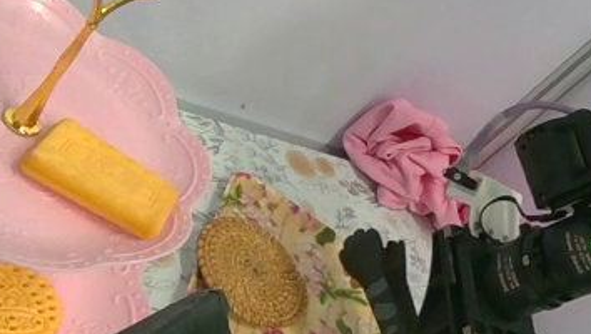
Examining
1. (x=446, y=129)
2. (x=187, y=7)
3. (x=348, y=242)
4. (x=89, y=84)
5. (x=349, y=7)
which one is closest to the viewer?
(x=89, y=84)

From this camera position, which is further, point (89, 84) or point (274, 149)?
point (274, 149)

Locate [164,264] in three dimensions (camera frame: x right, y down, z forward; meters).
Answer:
(-0.101, 0.079, 0.601)

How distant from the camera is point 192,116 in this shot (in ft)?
2.484

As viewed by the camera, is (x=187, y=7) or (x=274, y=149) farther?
(x=274, y=149)

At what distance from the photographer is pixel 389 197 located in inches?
34.54

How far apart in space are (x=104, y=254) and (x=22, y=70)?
0.096 m

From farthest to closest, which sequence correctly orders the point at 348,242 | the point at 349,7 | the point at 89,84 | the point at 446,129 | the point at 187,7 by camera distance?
the point at 446,129 → the point at 349,7 → the point at 187,7 → the point at 348,242 → the point at 89,84

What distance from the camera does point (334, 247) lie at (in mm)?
751

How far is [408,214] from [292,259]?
0.815 ft

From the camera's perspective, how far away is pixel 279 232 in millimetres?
708

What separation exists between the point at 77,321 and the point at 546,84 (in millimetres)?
731

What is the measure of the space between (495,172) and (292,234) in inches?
15.73

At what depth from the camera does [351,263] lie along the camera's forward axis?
24.83 inches

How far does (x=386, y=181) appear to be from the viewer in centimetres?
87.5

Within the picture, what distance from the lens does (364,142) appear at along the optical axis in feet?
2.896

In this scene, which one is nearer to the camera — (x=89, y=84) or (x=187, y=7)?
(x=89, y=84)

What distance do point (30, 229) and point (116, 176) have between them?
42mm

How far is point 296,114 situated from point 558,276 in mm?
442

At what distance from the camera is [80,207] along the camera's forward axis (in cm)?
30.5

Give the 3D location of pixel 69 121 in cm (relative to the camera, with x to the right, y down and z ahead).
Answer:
(-8.9, -1.8, 31.8)

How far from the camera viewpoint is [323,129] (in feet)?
2.894

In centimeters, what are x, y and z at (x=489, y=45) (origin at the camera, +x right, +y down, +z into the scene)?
(23.5, -14.6, 84.9)
